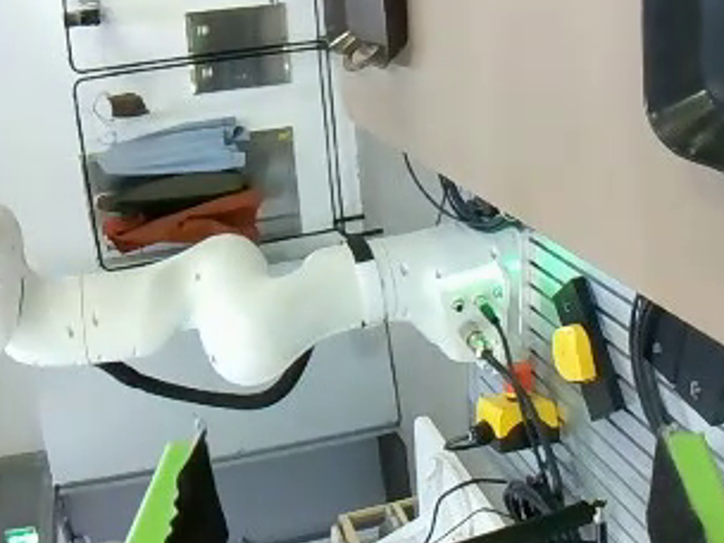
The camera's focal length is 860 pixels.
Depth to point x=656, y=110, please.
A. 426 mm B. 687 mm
A. 426 mm
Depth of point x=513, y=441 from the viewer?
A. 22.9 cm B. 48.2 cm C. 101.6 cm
C. 101.6 cm
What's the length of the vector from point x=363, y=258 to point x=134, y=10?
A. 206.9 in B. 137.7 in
B. 137.7 in
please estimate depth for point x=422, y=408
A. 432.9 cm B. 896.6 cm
A. 432.9 cm
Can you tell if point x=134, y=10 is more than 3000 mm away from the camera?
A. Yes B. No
A. Yes
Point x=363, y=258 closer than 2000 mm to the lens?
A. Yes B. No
A. Yes
